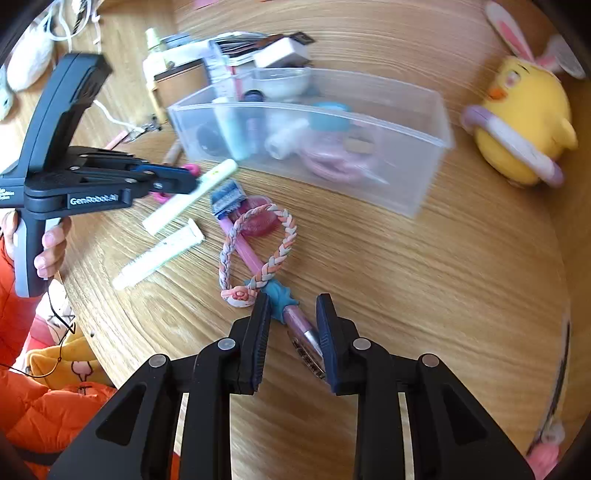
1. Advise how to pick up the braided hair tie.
Pinch one side of the loop gently.
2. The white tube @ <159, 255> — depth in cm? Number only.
15.2
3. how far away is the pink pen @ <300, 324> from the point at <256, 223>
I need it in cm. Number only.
7.9
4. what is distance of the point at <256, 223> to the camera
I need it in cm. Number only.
16.1
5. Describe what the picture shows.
A gripper's black jaws reach over a wooden desk with a braided pink-and-white band, a pink pen, tubes, a clear plastic bin of small items and a yellow plush chick with bunny ears, while someone in orange holds a black and grey device at the left.
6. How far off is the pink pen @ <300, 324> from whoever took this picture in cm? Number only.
11.5
